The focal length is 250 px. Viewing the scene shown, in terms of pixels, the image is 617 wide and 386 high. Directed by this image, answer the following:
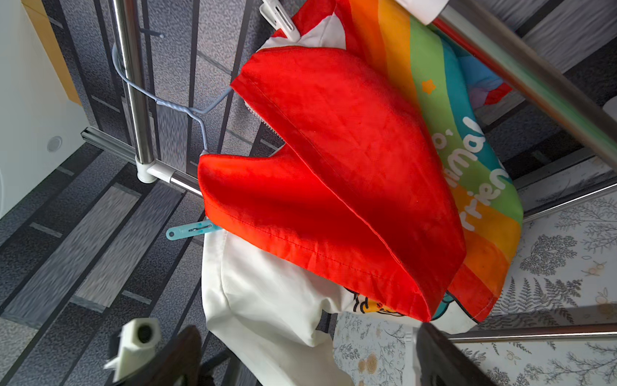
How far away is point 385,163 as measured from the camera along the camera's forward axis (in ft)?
0.804

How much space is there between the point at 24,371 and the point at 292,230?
73.8 centimetres

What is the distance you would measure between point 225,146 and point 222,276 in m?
0.473

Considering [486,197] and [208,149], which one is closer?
[486,197]

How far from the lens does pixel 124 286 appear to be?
649 mm

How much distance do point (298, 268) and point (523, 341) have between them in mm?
348

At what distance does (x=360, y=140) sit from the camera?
0.249 metres

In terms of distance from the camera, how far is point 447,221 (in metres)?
0.237

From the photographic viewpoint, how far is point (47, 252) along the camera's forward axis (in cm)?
61.5

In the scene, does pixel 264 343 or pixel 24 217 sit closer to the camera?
pixel 264 343

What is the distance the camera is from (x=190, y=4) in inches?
16.43

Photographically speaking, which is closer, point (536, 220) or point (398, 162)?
point (398, 162)

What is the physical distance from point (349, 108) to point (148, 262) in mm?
715

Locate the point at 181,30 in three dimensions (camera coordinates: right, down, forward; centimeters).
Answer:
(-23.4, -27.9, 45.6)

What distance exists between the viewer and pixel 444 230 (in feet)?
0.777

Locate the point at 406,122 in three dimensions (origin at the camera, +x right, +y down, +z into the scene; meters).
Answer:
(0.095, -0.063, 0.242)

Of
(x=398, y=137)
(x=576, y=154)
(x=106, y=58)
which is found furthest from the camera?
(x=106, y=58)

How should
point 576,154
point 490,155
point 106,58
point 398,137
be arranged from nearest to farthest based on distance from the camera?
point 398,137, point 490,155, point 576,154, point 106,58

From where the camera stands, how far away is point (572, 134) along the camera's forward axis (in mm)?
203

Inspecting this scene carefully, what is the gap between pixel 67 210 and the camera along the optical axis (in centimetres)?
66.7

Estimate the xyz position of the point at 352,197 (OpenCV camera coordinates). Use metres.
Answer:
(0.042, 0.004, 0.238)

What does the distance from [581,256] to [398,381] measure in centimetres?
37.3

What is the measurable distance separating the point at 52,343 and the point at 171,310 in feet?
0.791
